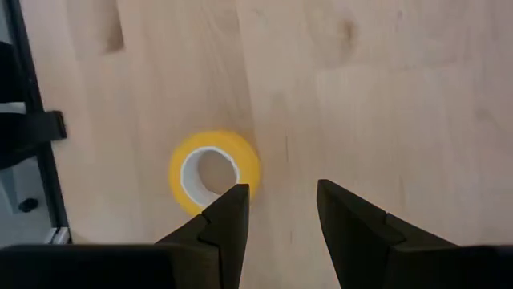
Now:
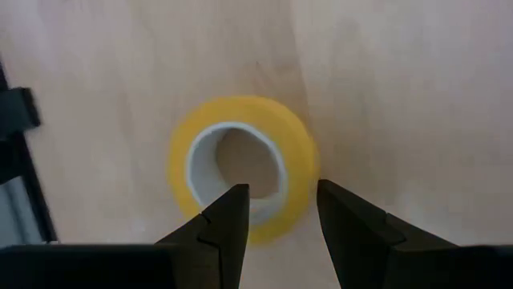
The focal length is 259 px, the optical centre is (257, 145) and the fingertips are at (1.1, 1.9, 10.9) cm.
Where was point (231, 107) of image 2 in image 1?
[210, 139]
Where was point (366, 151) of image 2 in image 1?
[289, 167]
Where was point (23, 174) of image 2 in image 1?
[43, 174]
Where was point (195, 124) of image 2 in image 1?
[188, 147]
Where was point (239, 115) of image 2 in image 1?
[215, 142]
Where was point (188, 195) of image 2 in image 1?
[183, 193]
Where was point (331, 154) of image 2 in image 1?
[269, 168]
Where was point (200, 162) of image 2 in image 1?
[189, 171]
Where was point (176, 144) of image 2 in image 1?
[175, 159]
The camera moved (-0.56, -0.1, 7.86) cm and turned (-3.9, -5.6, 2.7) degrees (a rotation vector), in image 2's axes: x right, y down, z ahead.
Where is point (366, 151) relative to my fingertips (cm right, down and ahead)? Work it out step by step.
Match in image 1: (289, 167)
Lens distortion: small
With the camera's turn undone = (289, 167) rotated by (3.9, 5.6, -2.7) degrees = (316, 147)
Disparity in x = 316 − 366 = -50 px
Pixels from centre = 316 − 257 = 59 px
Depth = (focal length × move right − pixels from centre × move ahead) ÷ disparity = (259 × (-0.56) − 59 × 7.86) ÷ (-50) = (-145.04 − 463.74) ÷ (-50) = -608.78 ÷ (-50) = 12.2 cm
Right of the camera = (x − centre x) × depth ÷ focal length = (366 − 257) × 12.2 ÷ 259 = 5.1 cm
Down from the camera = (y − centre y) × depth ÷ focal length = (151 − 145) × 12.2 ÷ 259 = 0.3 cm
From the fingertips = (right, down, depth) − fingertips = (5.1, 0.3, 12.2) − (1.1, 1.9, 10.9) = (4.0, -1.6, 1.3) cm
Between the fingers? no
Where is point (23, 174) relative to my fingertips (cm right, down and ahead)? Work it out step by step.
Match in image 1: (43, 174)
Lens distortion: small
With the camera's turn undone = (43, 174) rotated by (3.9, 5.6, -2.7) degrees = (85, 164)
Disparity in x = 85 − 23 = 62 px
Pixels from centre = 85 − 257 = -172 px
Depth = (focal length × move right − pixels from centre × move ahead) ÷ disparity = (259 × (-0.56) − (-172) × 7.86) ÷ 62 = (-145.04 − (-1351.92)) ÷ 62 = 1206.88 ÷ 62 = 19.5 cm
Right of the camera ≈ -17.9 cm
Down from the camera ≈ 2.2 cm
From the fingertips = (right, down, depth) − fingertips = (-17.9, 2.2, 19.5) − (1.1, 1.9, 10.9) = (-19.0, 0.3, 8.6) cm
Between the fingers? no
